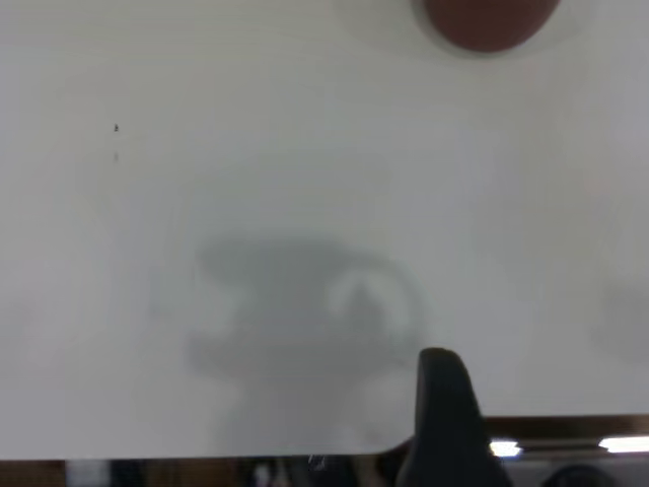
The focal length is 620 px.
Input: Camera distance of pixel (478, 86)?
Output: The camera is 46.4 cm from pixel (478, 86).
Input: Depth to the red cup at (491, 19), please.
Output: It's 40.9 cm away.
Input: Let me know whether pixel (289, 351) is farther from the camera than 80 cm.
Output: No
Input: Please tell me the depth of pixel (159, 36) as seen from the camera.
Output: It's about 47.3 cm away.
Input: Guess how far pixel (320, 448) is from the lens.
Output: 45.0 cm.
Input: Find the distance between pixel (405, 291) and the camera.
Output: Somewhere near 45.4 cm.
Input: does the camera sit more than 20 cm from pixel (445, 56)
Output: Yes
